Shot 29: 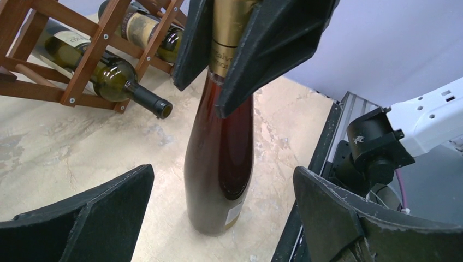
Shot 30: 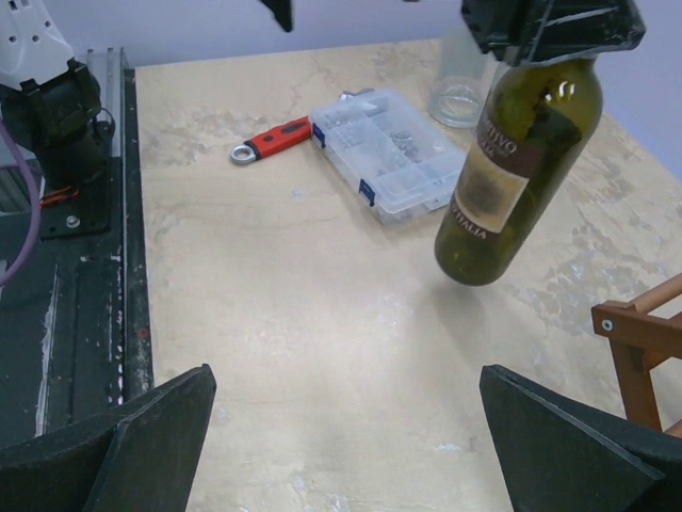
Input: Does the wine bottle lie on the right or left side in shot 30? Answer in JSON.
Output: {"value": "right"}
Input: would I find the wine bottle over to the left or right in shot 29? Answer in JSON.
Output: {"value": "left"}
